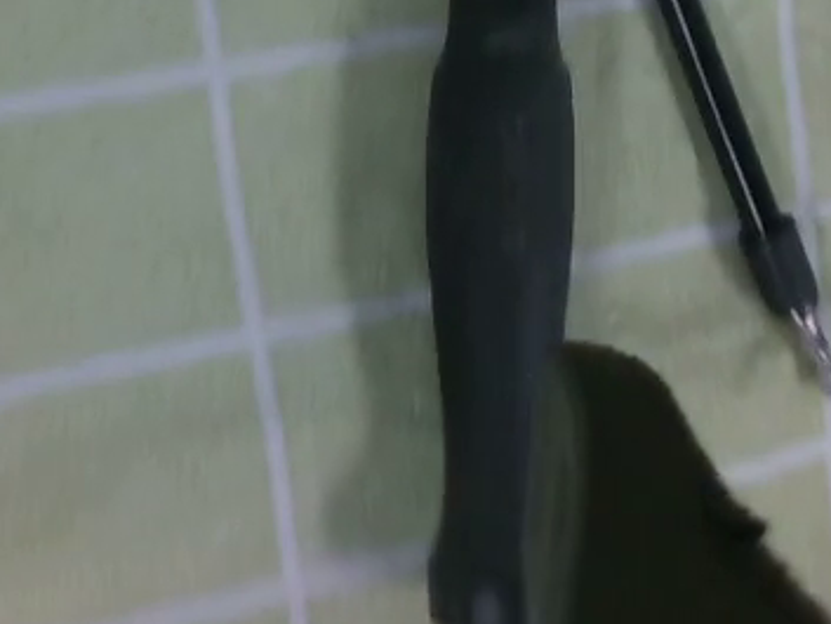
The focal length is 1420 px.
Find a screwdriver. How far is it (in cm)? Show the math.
Position in the image: (497, 213)
Opposite edges: (429, 118), (573, 118)
Apparent size = 573 − 429 = 144 px
Physical size ≈ 2.1 cm
Depth = focal length × physical size ÷ apparent size = 1420 × 2.1 ÷ 144 = 20.7 cm
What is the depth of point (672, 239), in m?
0.238
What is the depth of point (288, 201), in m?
0.220
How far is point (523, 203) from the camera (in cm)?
21.2
